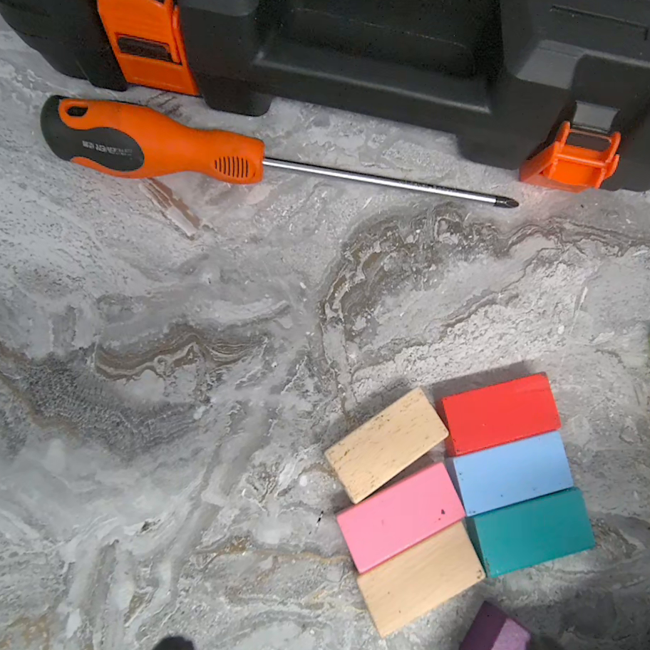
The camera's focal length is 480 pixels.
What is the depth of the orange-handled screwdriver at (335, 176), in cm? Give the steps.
Physical span ≈ 25.3 cm
Edges: (41, 125), (512, 207)
Span in the image = √((512 - 41)² + (207 - 125)²) = 478 px
Depth = focal length · physical span / span in the image = 480 · 25.3 / 478 = 25.4 cm
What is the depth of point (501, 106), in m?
0.235
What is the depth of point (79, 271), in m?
0.255
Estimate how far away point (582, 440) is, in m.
0.269
